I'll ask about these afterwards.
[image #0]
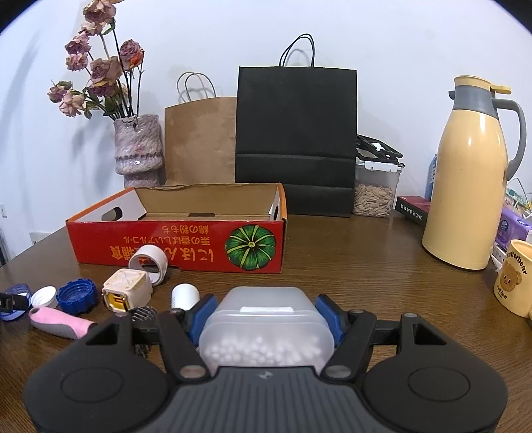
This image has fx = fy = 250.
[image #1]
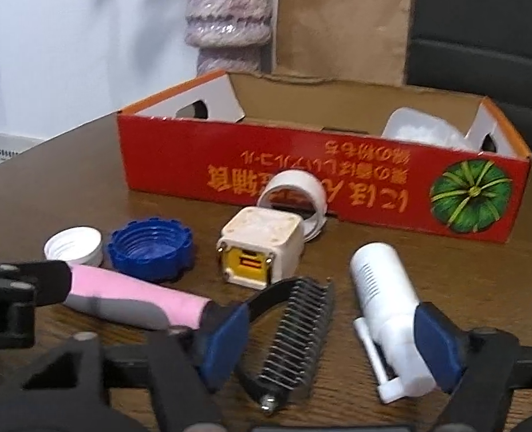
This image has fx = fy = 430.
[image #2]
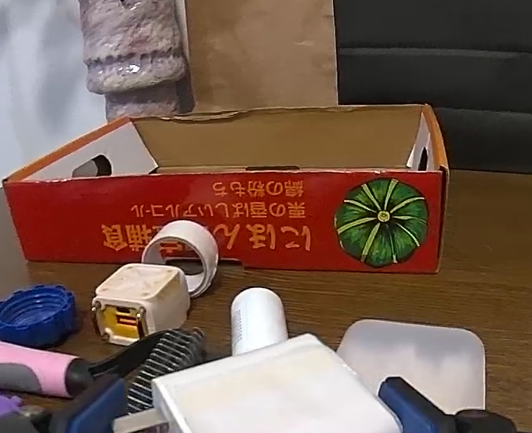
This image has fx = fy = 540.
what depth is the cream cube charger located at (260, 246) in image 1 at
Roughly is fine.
236mm.
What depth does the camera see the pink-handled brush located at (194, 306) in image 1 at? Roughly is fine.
206mm.
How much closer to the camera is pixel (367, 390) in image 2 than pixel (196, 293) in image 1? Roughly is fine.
123mm.
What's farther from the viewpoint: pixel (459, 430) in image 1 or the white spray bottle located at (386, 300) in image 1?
The white spray bottle located at (386, 300) in image 1.
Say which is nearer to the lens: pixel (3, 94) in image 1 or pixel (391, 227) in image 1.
Pixel (391, 227) in image 1.
